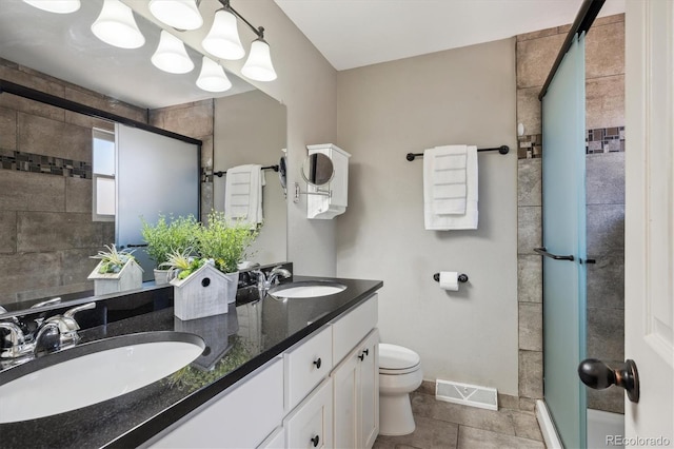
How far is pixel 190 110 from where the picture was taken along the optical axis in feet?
4.73

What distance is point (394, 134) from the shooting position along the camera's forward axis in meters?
2.56

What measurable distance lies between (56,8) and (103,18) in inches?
5.1

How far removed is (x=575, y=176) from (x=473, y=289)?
43.2 inches

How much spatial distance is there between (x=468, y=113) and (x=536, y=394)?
75.2 inches

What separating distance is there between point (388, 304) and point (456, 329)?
50 cm

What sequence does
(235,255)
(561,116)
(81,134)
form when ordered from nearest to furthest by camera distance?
(81,134), (235,255), (561,116)

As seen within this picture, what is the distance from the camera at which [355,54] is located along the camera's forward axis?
2482mm

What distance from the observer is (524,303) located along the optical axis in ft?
7.26

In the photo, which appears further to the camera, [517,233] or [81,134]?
[517,233]

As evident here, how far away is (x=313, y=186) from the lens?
220cm

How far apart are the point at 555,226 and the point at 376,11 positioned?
5.18ft

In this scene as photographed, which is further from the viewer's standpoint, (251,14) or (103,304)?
(251,14)

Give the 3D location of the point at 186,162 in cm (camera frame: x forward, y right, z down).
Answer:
(146, -65, -27)

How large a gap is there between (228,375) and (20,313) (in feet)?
2.02

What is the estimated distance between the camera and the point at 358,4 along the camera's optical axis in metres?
1.93

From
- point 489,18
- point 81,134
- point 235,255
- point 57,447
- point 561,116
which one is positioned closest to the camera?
point 57,447

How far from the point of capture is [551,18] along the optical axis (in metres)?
2.06

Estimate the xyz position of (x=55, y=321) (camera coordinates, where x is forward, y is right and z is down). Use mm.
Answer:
(848, -703, 243)

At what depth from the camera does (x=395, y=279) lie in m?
2.54

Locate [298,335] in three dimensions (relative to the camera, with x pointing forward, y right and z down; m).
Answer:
(1.01, -0.11, 0.33)

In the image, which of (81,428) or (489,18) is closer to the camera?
(81,428)

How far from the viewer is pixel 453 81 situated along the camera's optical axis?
2.40m
